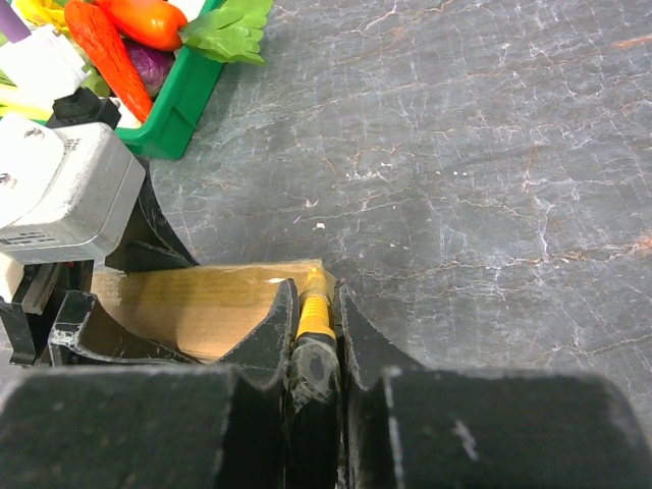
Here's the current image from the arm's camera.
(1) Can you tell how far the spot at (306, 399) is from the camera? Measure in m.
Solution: About 0.071 m.
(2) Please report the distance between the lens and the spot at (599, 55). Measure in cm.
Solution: About 31.6 cm.
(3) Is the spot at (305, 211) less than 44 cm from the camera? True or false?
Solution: True.
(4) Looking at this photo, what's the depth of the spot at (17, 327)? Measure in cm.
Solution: About 17.2 cm.
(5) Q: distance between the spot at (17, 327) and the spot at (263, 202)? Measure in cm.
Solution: About 22.2 cm.
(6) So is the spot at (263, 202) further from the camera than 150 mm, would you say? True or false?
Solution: True.
